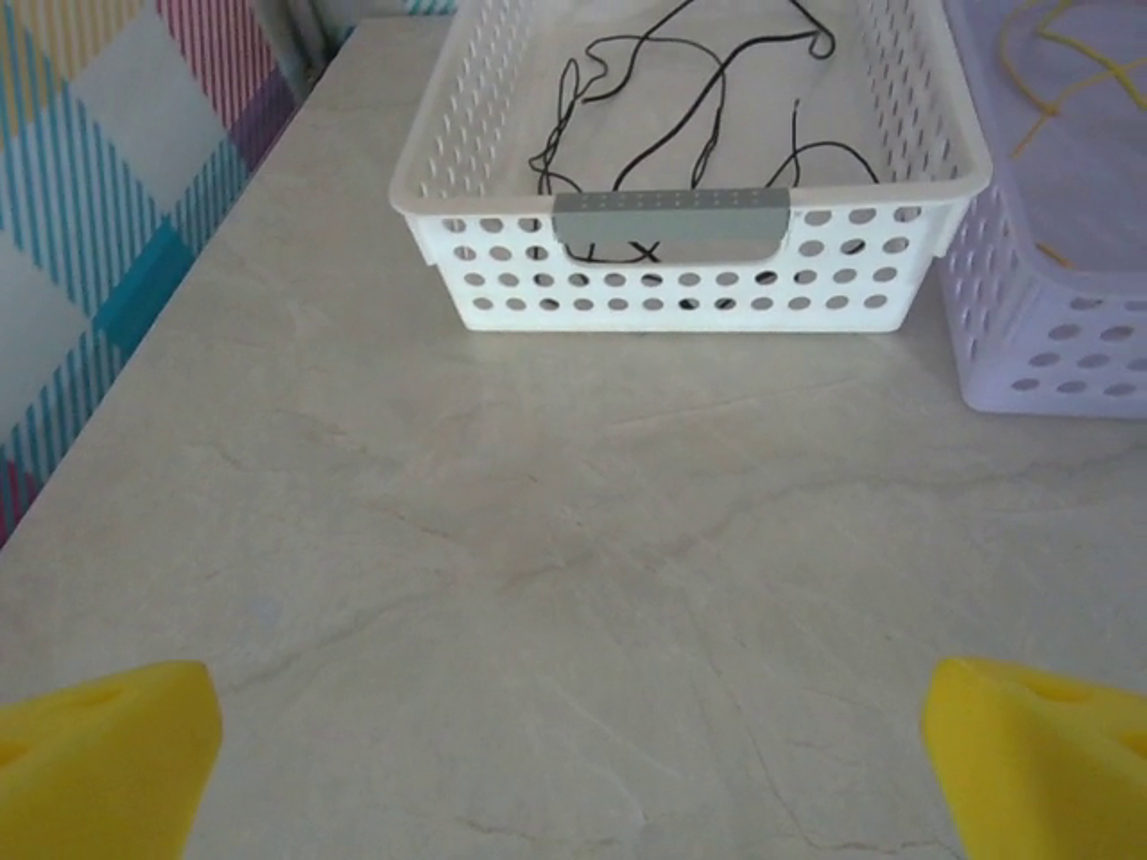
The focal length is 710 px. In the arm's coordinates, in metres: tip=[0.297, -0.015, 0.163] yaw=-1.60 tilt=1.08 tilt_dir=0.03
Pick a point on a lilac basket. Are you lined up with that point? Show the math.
Lilac basket: pixel (1049, 339)
Spot straight below the gripper: (618, 831)
Error right in the picture ≈ 0.148 m
Error up in the picture ≈ 0.130 m
Picture right, in the arm's axes = (cos(yaw), sin(yaw)) = (cos(-1.60), sin(-1.60)) = (-0.029, -1.000)
Picture up, in the arm's axes = (-sin(yaw), cos(yaw)) = (1.000, -0.029)
Move = error right × picture right + error up × picture up = 0.148 × (-0.029, -1.000) + 0.130 × (1.000, -0.029) = (0.126, -0.152) m
Target = tip + move = (0.297, -0.015) + (0.126, -0.152) = (0.423, -0.167) m
Distance to move = √(0.126² + (-0.152)²) = 0.197 m
Lined up (within 0.02 m)? 0.197 ≥ 0.02, so no
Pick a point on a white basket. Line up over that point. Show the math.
White basket: pixel (846, 260)
Spot straight below the gripper: (618, 831)
Error right in the picture ≈ 0.095 m
Error up in the picture ≈ 0.176 m
Picture right, in the arm's axes = (cos(yaw), sin(yaw)) = (cos(-1.60), sin(-1.60)) = (-0.029, -1.000)
Picture up, in the arm's axes = (-sin(yaw), cos(yaw)) = (1.000, -0.029)
Move = error right × picture right + error up × picture up = 0.095 × (-0.029, -1.000) + 0.176 × (1.000, -0.029) = (0.173, -0.100) m
Target = tip + move = (0.297, -0.015) + (0.173, -0.100) = (0.470, -0.115) m
Distance to move = √(0.173² + (-0.100)²) = 0.200 m
Lined up before the move (within 0.02 m)? 0.200 ≥ 0.02, so no
